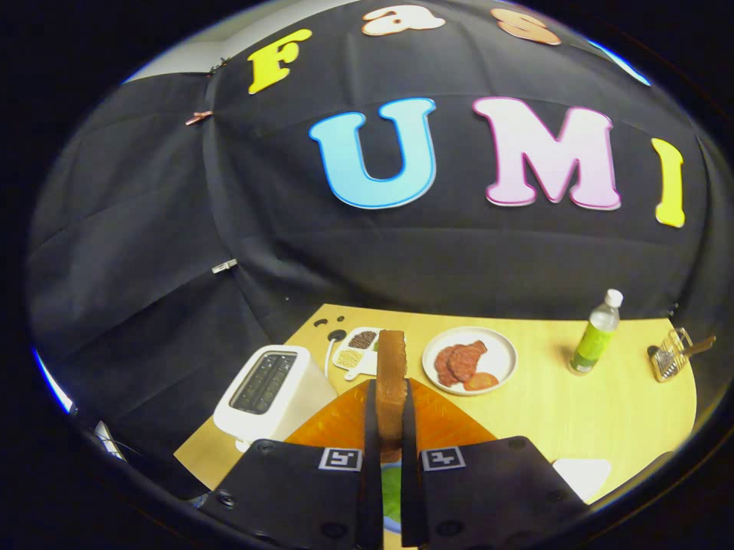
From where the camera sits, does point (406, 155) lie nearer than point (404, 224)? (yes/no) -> Yes.
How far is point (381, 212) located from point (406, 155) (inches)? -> 7.2in.
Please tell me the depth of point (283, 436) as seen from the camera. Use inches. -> 10.2in.
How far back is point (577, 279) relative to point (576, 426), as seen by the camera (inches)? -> 9.5in.
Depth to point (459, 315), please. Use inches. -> 27.0in.
